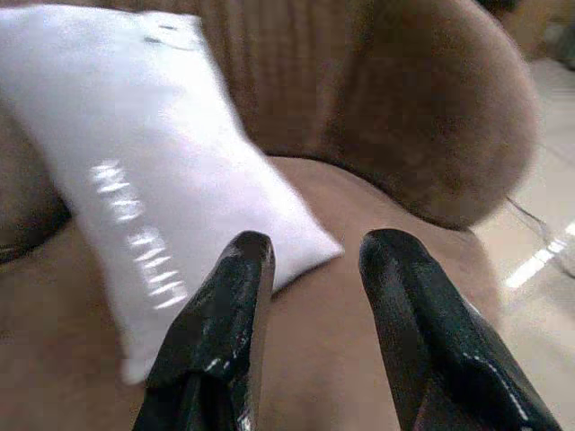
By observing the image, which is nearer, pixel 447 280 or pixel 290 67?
pixel 447 280

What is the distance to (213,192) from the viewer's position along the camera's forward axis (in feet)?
1.183

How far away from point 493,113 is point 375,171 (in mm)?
209

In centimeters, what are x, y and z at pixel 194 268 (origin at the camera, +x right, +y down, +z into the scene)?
(-8.8, 4.9, 33.5)

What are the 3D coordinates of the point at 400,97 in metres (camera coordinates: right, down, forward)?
(0.174, -0.187, 0.583)

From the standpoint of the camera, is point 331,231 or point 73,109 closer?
point 73,109

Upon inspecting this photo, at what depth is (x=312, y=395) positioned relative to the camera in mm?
389

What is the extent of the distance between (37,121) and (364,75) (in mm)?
464

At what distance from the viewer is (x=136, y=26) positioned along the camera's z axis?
0.422m

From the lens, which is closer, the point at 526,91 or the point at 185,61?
the point at 185,61

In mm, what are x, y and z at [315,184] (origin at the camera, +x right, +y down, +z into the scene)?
(43, -53, 637)

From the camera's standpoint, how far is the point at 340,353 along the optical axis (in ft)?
1.372

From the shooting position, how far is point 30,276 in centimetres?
44.7

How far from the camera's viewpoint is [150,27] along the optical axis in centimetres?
43.3

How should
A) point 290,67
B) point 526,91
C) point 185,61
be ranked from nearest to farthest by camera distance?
point 185,61
point 526,91
point 290,67

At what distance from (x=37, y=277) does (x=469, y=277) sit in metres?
0.587

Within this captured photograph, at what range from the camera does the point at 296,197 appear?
45.0 centimetres

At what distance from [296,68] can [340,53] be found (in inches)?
3.04

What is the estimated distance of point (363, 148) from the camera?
655 millimetres

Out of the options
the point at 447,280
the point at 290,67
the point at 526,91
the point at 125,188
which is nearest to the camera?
the point at 447,280

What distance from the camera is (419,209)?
62.6 cm

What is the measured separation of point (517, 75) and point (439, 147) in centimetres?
13.7

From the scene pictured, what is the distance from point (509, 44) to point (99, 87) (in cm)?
55.1
